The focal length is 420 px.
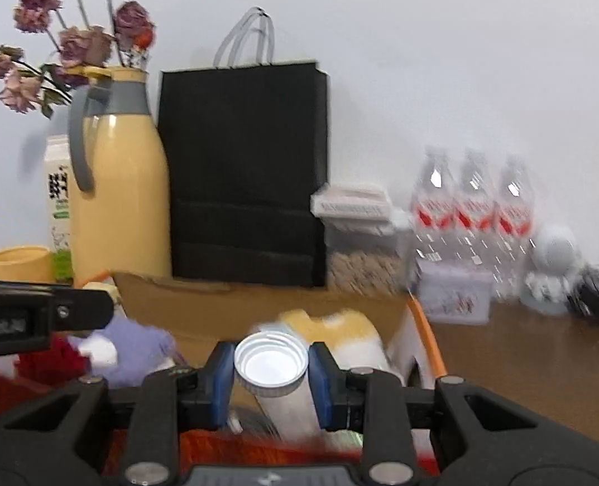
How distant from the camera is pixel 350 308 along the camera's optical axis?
39.4cm

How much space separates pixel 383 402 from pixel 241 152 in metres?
0.513

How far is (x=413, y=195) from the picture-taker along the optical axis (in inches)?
24.64

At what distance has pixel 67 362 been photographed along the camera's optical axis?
0.775ft

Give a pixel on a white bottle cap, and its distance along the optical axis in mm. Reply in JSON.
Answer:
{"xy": [271, 362], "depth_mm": 125}

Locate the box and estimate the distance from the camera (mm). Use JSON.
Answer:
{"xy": [424, 326], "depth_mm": 319}

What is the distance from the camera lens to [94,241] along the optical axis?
46.5 cm

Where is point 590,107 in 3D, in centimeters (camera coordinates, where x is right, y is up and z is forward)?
(47.9, 22.2, 52.9)

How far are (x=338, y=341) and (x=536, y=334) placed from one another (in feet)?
1.015

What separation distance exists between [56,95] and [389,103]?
0.528 meters

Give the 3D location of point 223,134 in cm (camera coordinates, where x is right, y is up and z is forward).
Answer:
(-10.6, 15.4, 56.4)

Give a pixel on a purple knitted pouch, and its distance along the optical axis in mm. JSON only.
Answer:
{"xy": [137, 345], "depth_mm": 306}

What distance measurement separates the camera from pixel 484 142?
586 millimetres

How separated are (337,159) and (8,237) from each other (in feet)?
2.625

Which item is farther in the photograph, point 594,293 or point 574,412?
point 594,293

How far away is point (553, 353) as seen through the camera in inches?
16.41

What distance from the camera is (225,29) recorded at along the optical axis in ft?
2.063

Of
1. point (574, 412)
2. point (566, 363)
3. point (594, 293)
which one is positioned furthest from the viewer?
point (594, 293)

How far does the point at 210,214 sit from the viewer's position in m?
0.586
